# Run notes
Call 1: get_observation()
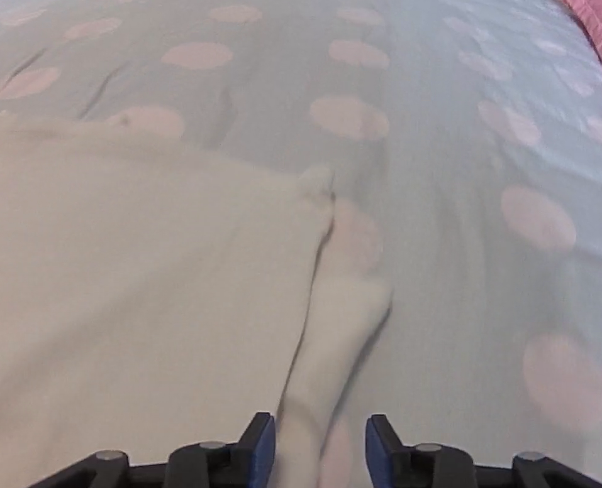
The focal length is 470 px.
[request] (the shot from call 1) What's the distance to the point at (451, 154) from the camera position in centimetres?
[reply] Its depth is about 39.4 centimeters.
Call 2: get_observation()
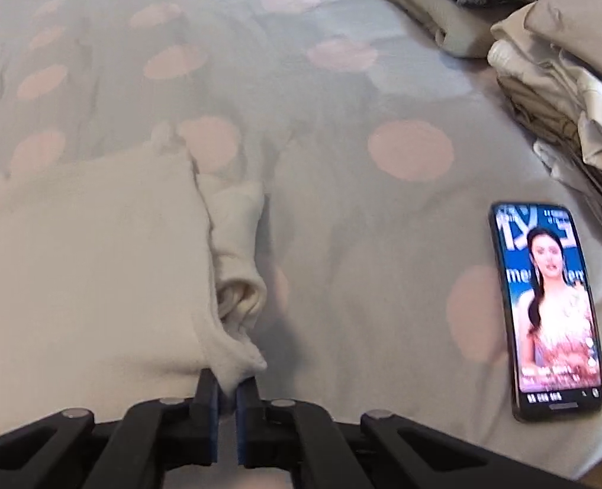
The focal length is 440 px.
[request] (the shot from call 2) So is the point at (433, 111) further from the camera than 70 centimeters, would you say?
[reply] Nope.
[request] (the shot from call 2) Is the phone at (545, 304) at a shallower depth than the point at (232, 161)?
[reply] Yep.
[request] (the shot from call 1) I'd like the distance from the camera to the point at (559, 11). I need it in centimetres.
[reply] Around 92.9 centimeters.
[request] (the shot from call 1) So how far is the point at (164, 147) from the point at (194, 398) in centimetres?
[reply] About 20.6 centimeters apart.
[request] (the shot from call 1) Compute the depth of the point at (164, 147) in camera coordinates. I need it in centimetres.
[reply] Maybe 34.8 centimeters.
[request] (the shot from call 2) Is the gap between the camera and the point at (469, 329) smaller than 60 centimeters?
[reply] Yep.
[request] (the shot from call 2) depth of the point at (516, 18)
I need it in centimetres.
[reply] 34.2 centimeters.
